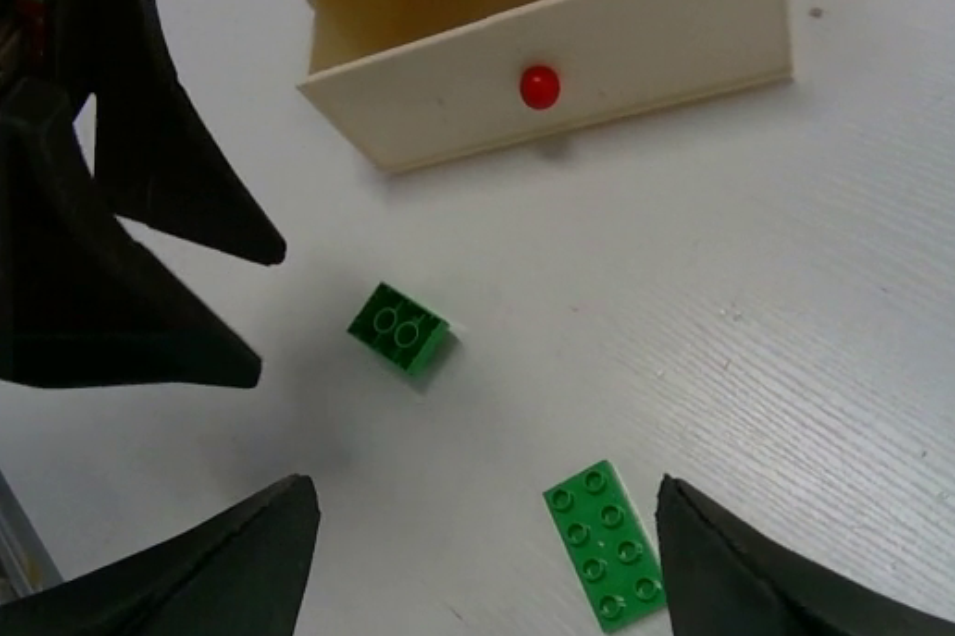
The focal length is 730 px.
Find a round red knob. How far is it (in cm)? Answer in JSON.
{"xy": [539, 80], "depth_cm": 33.4}
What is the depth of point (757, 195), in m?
0.324
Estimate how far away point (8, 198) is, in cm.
19.1
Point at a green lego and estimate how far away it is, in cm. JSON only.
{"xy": [593, 514], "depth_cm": 30.4}
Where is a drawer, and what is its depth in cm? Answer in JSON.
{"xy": [424, 50], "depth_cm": 32.6}
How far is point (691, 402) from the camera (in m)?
0.307
